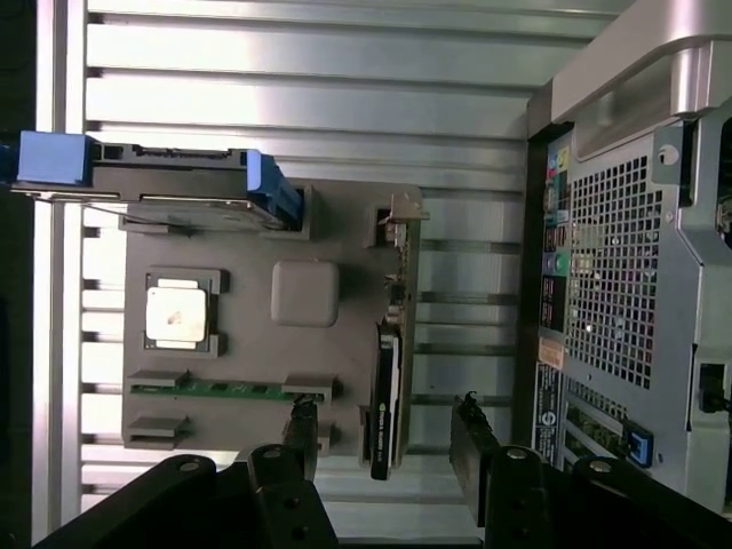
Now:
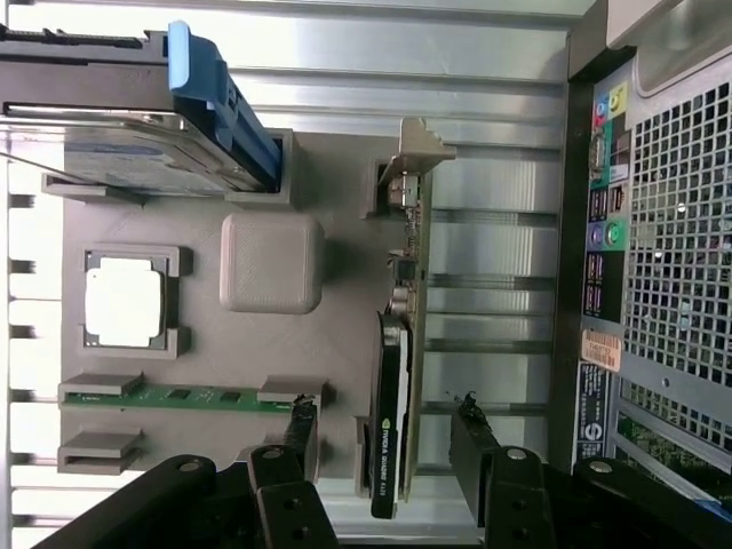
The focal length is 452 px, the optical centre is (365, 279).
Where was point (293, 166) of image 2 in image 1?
[311, 209]
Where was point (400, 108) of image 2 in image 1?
[396, 158]
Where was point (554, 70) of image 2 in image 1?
[517, 129]
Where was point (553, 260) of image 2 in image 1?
[517, 281]
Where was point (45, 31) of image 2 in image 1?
[166, 149]
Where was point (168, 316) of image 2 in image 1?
[210, 325]
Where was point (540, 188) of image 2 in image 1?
[507, 222]
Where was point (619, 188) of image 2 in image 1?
[563, 227]
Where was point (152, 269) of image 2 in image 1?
[199, 288]
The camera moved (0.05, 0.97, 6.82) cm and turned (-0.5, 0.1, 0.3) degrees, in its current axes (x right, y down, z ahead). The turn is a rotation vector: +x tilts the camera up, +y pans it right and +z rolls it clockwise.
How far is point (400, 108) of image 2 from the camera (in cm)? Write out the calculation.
Match in image 1: (396, 158)
Lens distortion: small
With the camera's turn undone = (396, 158) rotated by (0.5, -0.1, -0.3) degrees = (395, 154)
Disparity in y = 154 − 108 = 46 px
Pixels from centre = 154 − 279 = -125 px
Depth = (focal length × move down − pixels from centre × move ahead) / disparity = (452 × 0.97 − (-125) × 6.82) / 46 = (438.44 − (-852.5)) / 46 = 1290.94 / 46 = 28.1 cm
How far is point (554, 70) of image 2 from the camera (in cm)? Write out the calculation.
Match in image 1: (517, 129)
Lens distortion: small
With the camera's turn undone = (517, 129) rotated by (0.5, -0.1, -0.3) degrees = (516, 124)
Disparity in y = 124 − 70 = 54 px
Pixels from centre = 124 − 279 = -155 px
Depth = (focal length × move down − pixels from centre × move ahead) / disparity = (452 × 0.97 − (-155) × 6.82) / 54 = (438.44 − (-1057.1)) / 54 = 1495.54 / 54 = 27.7 cm
